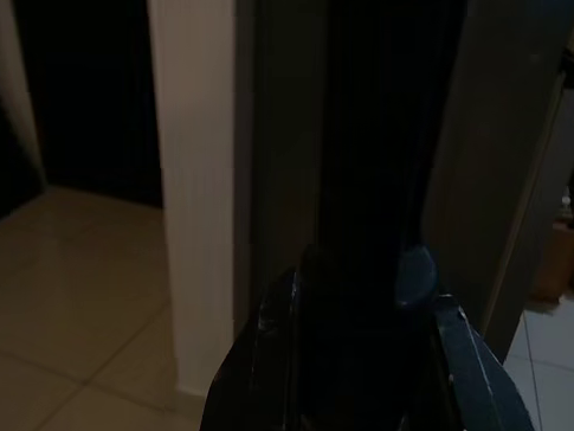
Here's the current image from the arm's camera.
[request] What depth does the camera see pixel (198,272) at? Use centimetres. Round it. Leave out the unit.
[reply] 80
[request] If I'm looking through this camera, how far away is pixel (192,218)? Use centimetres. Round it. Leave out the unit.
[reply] 76
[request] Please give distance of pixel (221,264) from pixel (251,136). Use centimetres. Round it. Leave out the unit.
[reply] 21
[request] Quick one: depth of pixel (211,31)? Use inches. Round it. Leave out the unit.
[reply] 24
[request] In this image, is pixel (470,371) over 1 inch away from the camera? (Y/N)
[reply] Y
